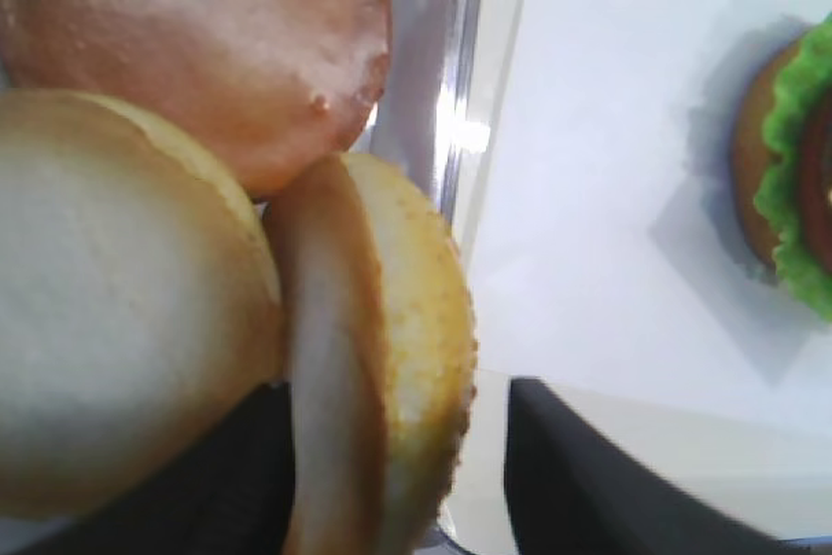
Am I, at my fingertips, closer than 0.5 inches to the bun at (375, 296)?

no

